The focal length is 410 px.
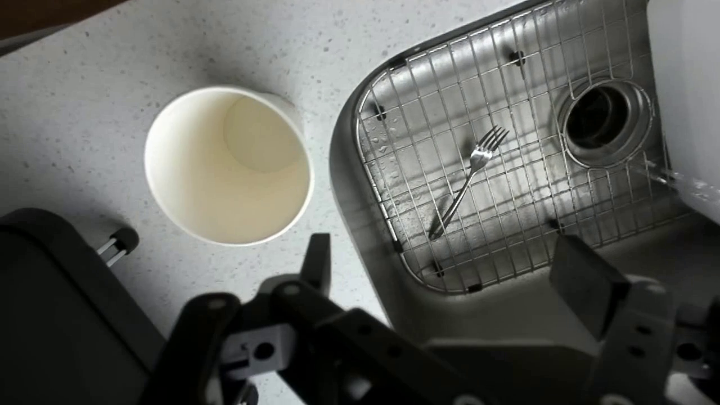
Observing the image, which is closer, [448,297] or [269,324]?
[269,324]

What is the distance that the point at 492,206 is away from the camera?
606mm

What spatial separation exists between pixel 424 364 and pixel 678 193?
68.9cm

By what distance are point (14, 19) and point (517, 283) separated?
1.392m

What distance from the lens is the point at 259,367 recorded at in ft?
0.374

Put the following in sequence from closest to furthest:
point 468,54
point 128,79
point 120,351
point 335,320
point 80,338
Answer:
1. point 335,320
2. point 80,338
3. point 120,351
4. point 128,79
5. point 468,54

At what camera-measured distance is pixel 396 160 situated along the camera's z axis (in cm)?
56.6

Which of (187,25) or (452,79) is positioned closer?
(187,25)

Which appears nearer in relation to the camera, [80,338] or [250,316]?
[250,316]

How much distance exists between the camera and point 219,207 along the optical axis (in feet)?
0.858

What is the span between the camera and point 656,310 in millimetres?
106

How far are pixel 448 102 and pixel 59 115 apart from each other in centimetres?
41.5

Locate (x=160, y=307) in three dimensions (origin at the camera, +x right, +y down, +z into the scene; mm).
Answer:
(-183, 94, 374)

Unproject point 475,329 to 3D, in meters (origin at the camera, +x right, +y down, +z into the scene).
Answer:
(0.159, 0.179, 0.588)

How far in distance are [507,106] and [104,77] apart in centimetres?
45.6

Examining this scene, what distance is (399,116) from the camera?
542 millimetres

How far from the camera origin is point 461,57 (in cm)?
51.9

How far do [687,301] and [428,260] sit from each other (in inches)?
12.82

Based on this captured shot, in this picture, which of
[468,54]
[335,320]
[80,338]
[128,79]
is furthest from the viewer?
[468,54]

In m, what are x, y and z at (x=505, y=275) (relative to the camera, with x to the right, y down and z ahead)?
(0.221, 0.112, 0.643)

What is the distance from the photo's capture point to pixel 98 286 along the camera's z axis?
0.277m

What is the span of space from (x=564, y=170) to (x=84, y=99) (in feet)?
1.879

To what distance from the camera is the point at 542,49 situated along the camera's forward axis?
526mm
